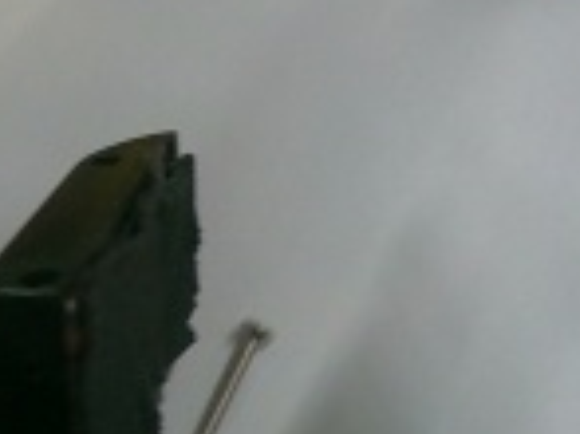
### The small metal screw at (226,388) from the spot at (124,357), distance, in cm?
Estimated: 7.6 centimeters.

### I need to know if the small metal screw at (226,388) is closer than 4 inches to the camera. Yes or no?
no

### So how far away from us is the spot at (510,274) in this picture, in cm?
17.2 centimeters or so.

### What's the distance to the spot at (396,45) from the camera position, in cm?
20.0 centimeters.

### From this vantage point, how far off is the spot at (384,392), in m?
It's about 0.156 meters away.

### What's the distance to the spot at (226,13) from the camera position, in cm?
Estimated at 19.9 centimeters.

